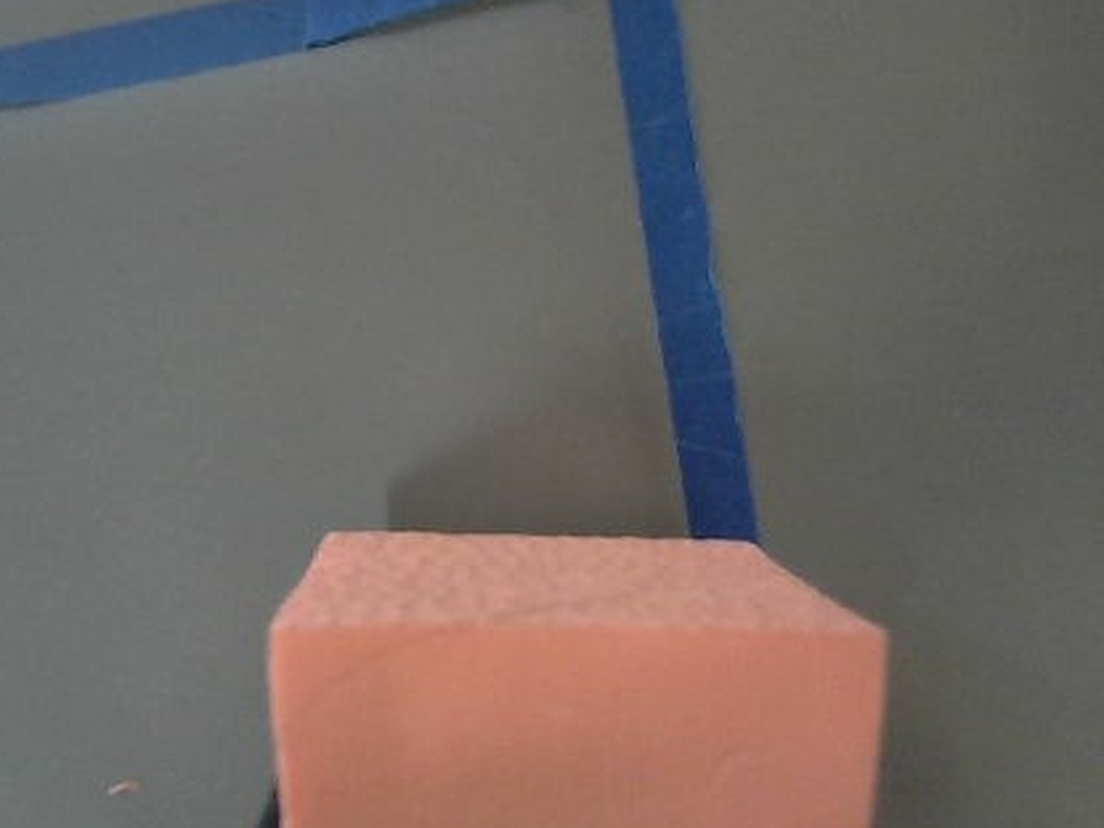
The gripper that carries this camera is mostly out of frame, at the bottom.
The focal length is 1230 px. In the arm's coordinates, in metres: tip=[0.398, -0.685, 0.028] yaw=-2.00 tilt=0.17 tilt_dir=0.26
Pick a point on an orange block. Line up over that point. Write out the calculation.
Orange block: at (577, 760)
Where the gripper would land: (548, 822)
Error right in the picture ~ 0.006 m
Error up in the picture ~ 0.019 m
Picture right, in the arm's axes = (cos(yaw), sin(yaw)) = (cos(-2.00), sin(-2.00)) = (-0.416, -0.909)
Picture up, in the arm's axes = (-sin(yaw), cos(yaw)) = (0.909, -0.416)
Move = error right * picture right + error up * picture up = 0.006 * (-0.416, -0.909) + 0.019 * (0.909, -0.416) = (0.015, -0.013) m
Goal = tip + move = (0.398, -0.685) + (0.015, -0.013) = (0.413, -0.698) m
Length of the move = sqrt(0.015**2 + (-0.013)**2) = 0.01985 m
Lined up to begin with (within 0.02 m)? 0.01985 < 0.02, so yes
